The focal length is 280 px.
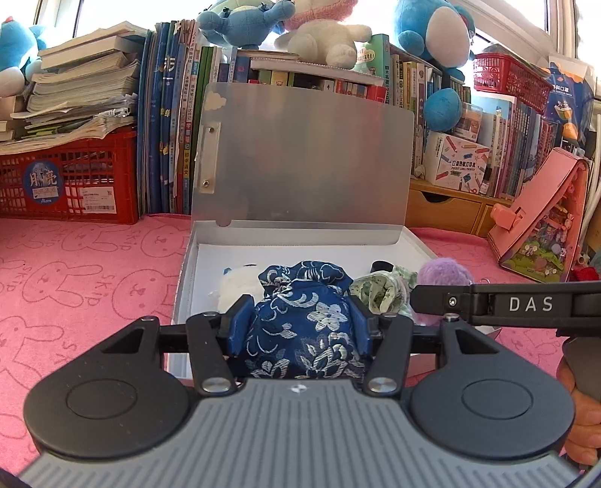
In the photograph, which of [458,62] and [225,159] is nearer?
[225,159]

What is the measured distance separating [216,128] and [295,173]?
129 mm

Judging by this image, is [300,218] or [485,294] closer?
[485,294]

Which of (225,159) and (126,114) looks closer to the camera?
(126,114)

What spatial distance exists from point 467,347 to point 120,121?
38.7 centimetres

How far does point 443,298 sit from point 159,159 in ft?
1.275

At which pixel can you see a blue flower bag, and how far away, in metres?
[301,323], 0.118 metres

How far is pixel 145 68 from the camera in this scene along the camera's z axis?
287 mm

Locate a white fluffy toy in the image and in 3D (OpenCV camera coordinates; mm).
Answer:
(235, 287), at (-52, 41, 219)

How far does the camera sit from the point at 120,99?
271 mm

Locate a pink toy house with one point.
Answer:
(545, 222)

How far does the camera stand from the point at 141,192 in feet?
1.201

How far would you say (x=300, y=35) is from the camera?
37.4 cm

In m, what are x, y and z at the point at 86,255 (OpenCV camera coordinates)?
(-0.269, 0.024, 0.277)

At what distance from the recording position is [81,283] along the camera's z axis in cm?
23.3

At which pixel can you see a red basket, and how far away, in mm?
[71,180], 320 mm

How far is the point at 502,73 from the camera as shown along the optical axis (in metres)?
0.407

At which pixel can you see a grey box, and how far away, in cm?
(188, 270), 26.0 cm

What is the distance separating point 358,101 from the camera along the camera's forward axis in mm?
373

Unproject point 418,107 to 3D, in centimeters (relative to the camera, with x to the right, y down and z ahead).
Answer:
(21.6, -23.5, 44.3)

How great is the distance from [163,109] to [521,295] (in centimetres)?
41.7

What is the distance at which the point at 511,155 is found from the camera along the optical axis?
1.551 ft
